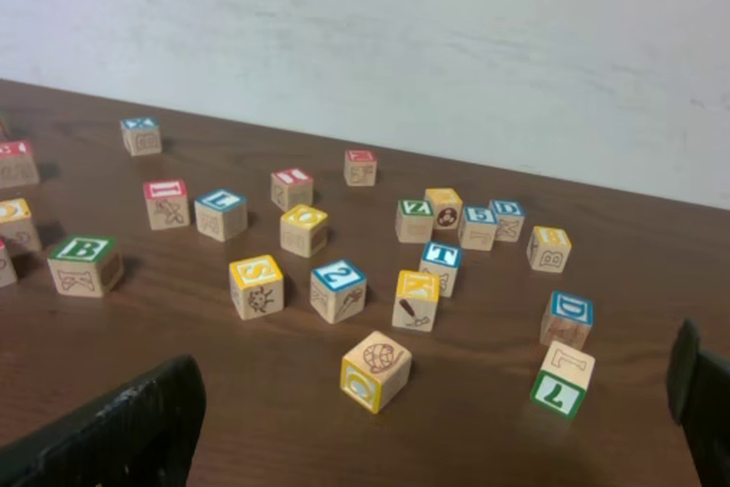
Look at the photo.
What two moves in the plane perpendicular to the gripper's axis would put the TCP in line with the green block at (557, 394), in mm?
Move 77 mm right and 147 mm down.
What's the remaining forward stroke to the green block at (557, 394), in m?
Approximately 0.152 m.
